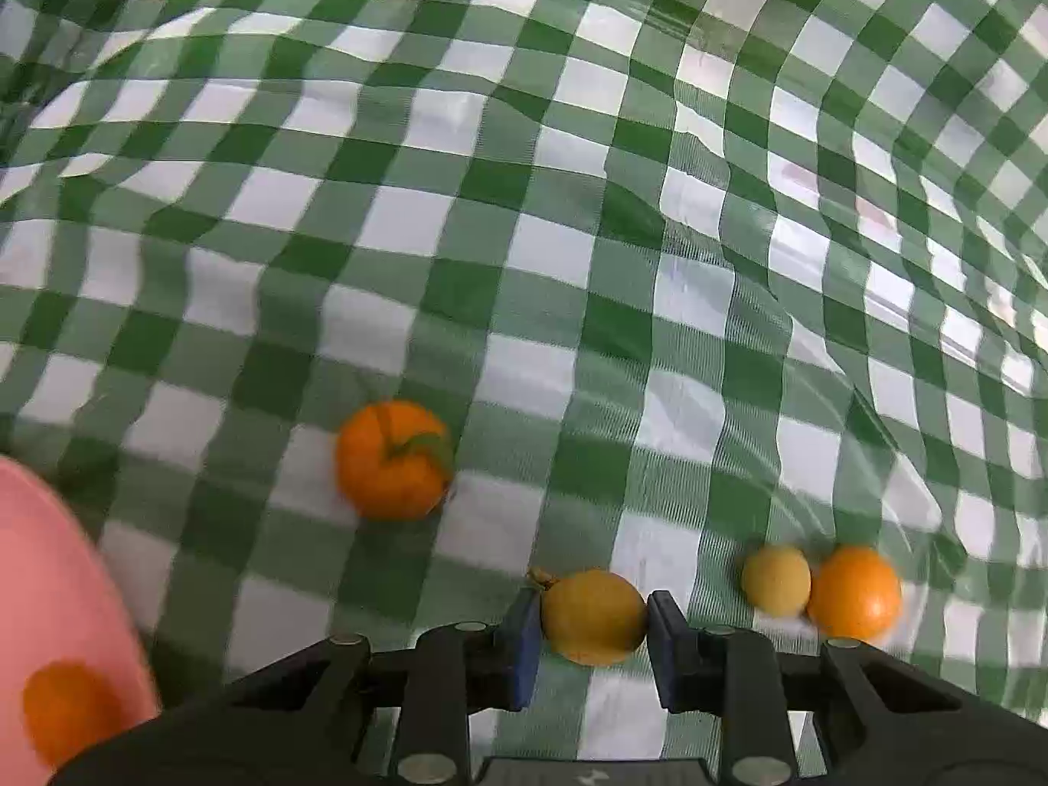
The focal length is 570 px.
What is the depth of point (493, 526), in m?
0.189
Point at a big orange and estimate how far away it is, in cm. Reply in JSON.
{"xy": [393, 449], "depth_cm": 16.4}
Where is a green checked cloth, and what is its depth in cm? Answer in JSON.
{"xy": [814, 252], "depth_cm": 25.9}
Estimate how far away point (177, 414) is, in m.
0.163
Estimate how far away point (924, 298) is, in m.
0.281
